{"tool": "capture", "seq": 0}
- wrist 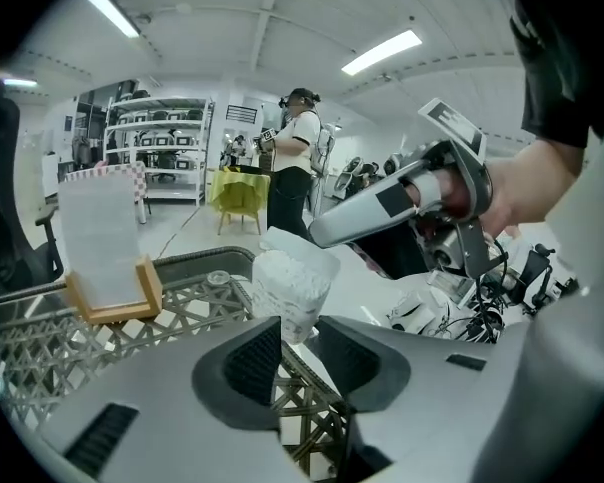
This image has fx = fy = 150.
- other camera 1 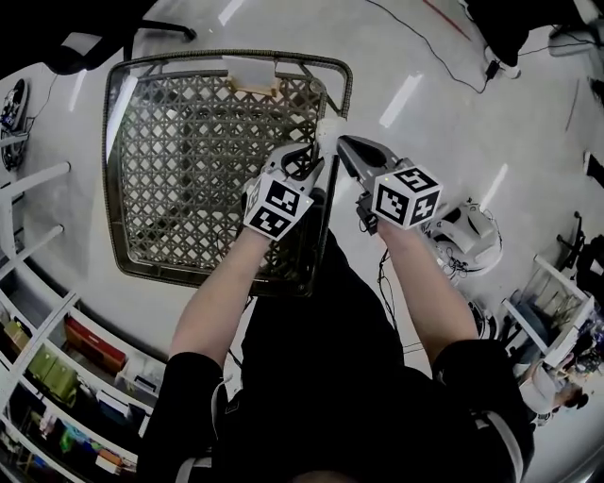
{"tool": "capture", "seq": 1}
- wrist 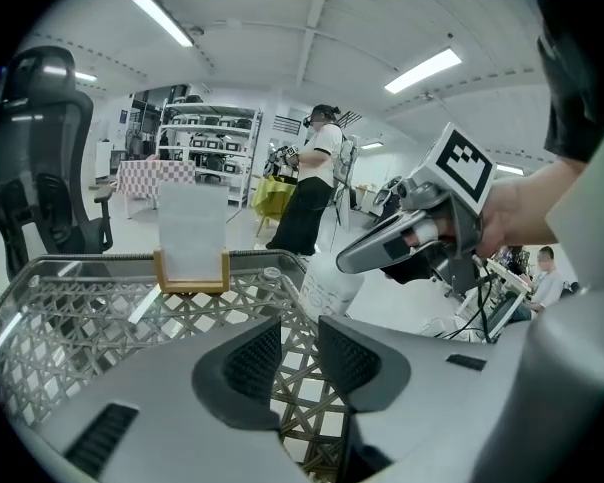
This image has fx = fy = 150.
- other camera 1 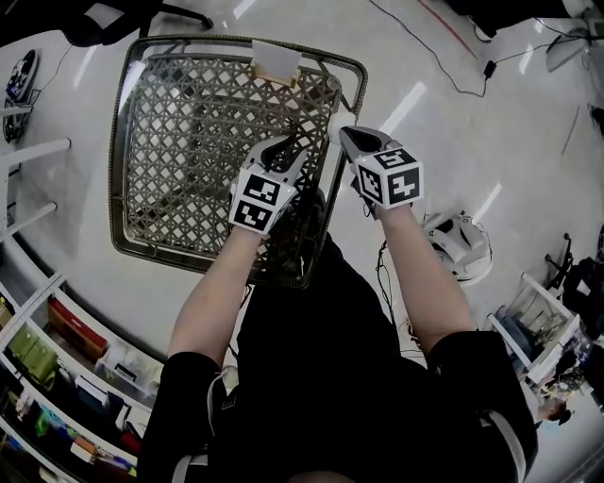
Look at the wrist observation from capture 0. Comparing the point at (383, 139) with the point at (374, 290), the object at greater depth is the point at (383, 139).
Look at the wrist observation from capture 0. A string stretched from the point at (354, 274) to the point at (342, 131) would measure 508 cm.
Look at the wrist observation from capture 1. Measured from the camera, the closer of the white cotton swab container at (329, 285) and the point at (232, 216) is the white cotton swab container at (329, 285).
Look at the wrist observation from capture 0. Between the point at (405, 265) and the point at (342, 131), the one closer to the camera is the point at (405, 265).
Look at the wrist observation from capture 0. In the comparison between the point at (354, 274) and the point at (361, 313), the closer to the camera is the point at (361, 313).
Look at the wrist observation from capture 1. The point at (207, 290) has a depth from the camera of 19 cm.
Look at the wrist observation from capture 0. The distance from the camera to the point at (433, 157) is 9 cm.
